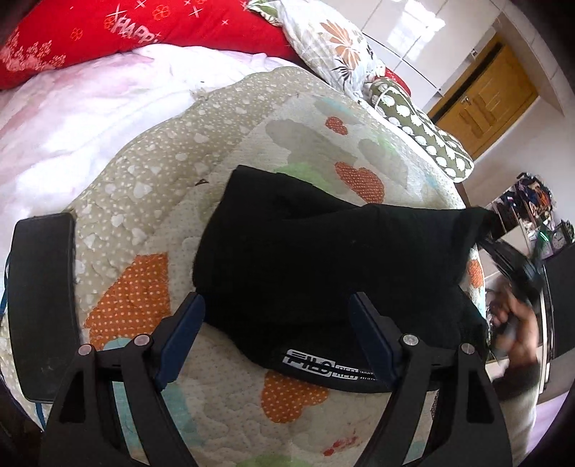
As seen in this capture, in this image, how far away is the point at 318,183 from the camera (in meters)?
0.27

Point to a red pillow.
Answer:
(107, 32)

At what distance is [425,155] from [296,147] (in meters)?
0.48

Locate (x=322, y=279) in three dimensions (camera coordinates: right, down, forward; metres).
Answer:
(0.035, 0.034, 0.166)

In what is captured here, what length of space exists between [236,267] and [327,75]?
0.55 metres

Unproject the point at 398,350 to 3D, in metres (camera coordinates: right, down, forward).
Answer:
(0.044, 0.042, 0.064)

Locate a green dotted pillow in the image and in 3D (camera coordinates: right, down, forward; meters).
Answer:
[424,132], at (0.430, -0.298, 0.487)

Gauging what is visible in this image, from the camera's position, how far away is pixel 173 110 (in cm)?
23.6

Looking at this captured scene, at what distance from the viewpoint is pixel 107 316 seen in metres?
0.12

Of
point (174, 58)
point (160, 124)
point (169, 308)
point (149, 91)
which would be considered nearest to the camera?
point (169, 308)

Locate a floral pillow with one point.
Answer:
(334, 47)

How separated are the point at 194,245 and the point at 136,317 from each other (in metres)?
0.08

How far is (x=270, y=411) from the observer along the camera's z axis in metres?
0.13

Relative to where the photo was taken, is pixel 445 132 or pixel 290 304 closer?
pixel 290 304

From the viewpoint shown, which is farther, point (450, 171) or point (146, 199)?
point (450, 171)

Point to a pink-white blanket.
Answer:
[72, 119]

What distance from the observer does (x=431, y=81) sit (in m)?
1.23

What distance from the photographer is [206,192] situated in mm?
201

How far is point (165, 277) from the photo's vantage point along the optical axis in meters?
0.15

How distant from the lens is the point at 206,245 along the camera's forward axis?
153 millimetres

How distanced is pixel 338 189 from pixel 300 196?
116 millimetres
